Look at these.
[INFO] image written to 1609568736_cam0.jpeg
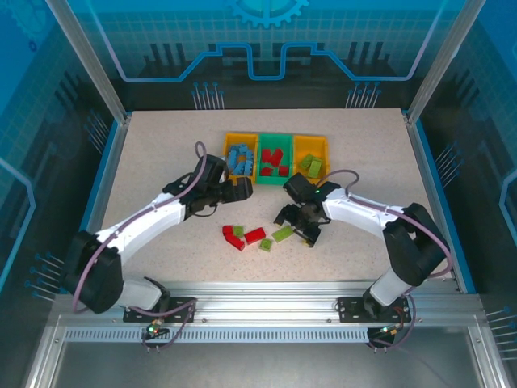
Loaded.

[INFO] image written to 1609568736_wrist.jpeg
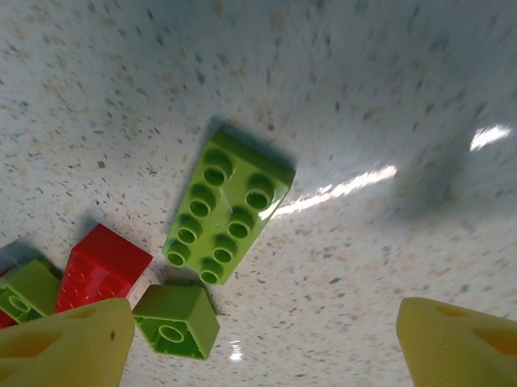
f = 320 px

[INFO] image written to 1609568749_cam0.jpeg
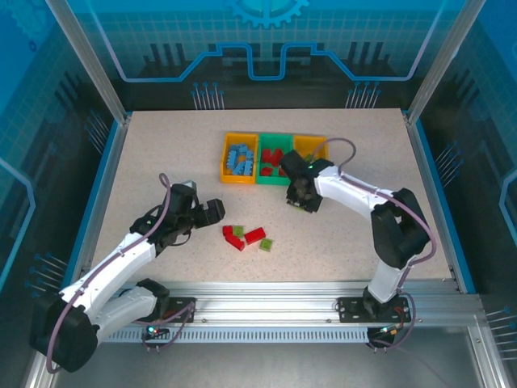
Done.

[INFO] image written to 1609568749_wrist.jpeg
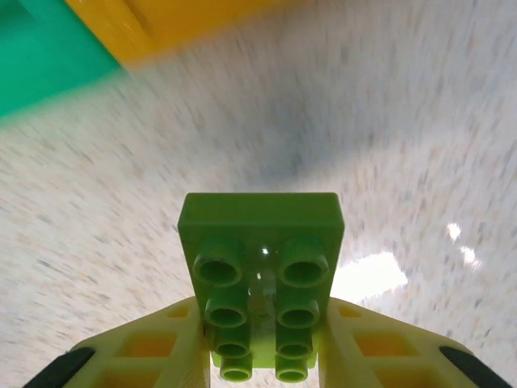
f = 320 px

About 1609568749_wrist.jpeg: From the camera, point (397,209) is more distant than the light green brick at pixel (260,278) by 7.5 cm.
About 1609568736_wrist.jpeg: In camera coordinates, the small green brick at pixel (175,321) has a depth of 14.3 cm.
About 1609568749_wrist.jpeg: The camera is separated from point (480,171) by 13.9 cm.
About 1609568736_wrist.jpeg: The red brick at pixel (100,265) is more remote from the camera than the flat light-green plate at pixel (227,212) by 2.6 cm.
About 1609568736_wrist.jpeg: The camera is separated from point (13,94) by 12.4 cm.
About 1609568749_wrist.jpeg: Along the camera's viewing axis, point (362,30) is 13.1 cm out.
